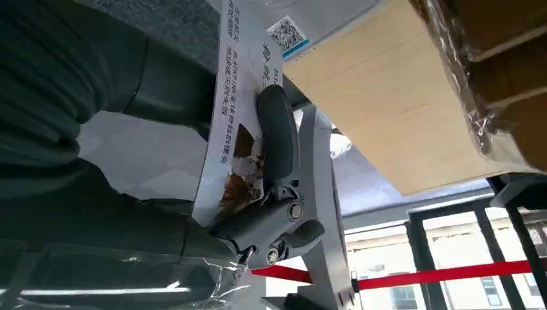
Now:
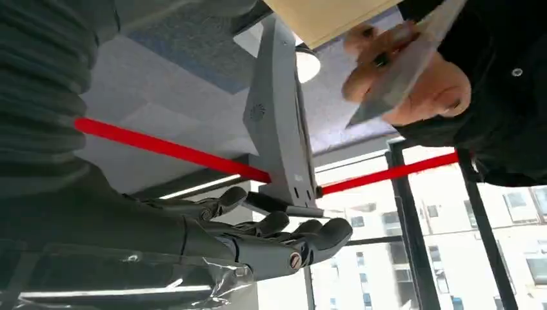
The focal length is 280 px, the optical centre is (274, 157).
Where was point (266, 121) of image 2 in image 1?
[306, 213]
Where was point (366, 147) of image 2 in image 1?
[385, 215]
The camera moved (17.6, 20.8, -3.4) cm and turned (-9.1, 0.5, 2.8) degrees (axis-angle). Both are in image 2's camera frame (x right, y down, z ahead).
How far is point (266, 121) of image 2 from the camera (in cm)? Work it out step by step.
In image 1: (306, 213)
Lens distortion: small
With the camera's turn undone = (306, 213) rotated by (9.1, -0.5, -2.8) degrees = (305, 166)
Disparity in y = 166 − 121 = 45 px
Pixels from centre = 166 − 157 = 9 px
Depth = (focal length × move down − pixels from centre × move ahead) / disparity = (280 × 20.8 − 9 × (-3.4)) / 45 = (5824 − (-30.6)) / 45 = 5854.6 / 45 = 130.1 cm
